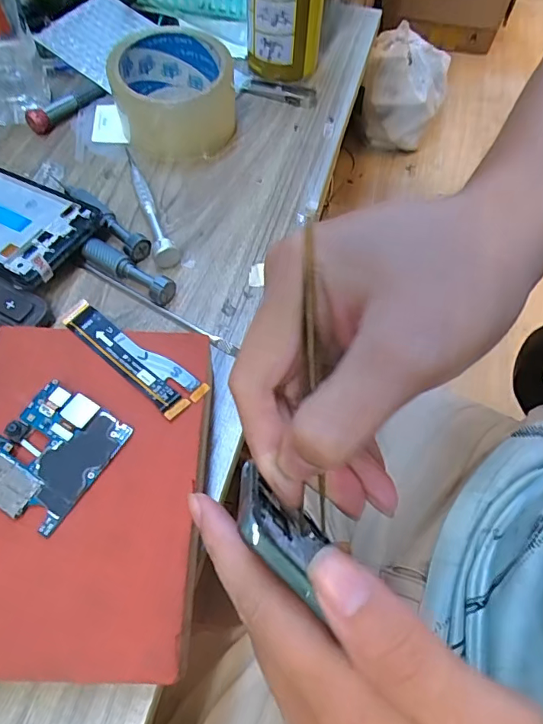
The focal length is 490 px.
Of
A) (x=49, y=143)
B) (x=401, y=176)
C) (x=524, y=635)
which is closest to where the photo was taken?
(x=524, y=635)

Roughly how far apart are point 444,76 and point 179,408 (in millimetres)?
1666

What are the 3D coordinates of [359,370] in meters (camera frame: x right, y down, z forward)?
(0.028, 0.003, 0.152)

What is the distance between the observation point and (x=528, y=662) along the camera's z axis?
271mm

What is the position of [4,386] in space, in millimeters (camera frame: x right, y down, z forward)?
(-133, 12, 242)

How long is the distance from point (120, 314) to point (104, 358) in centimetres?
7.3

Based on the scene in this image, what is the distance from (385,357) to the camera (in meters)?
0.150

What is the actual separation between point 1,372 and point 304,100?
346mm

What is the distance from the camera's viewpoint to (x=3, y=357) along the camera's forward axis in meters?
0.252

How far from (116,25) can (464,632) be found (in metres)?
0.565

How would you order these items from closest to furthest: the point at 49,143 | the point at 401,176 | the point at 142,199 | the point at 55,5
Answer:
the point at 142,199 < the point at 49,143 < the point at 55,5 < the point at 401,176

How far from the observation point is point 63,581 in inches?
7.86

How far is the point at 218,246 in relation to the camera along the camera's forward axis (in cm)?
35.0

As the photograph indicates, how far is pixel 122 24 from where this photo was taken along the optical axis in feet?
1.459

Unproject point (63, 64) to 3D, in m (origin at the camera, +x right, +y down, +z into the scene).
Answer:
(-0.182, -0.261, 0.426)

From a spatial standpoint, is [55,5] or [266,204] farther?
[55,5]

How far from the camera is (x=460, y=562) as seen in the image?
34.6 centimetres

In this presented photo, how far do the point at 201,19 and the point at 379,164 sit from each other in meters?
1.115

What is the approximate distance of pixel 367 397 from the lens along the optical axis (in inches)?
5.97

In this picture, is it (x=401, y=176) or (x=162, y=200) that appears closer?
(x=162, y=200)

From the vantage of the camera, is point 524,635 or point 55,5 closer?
point 524,635

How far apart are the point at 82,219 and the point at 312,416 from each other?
9.94 inches

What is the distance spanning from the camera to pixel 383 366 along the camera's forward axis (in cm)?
15.0
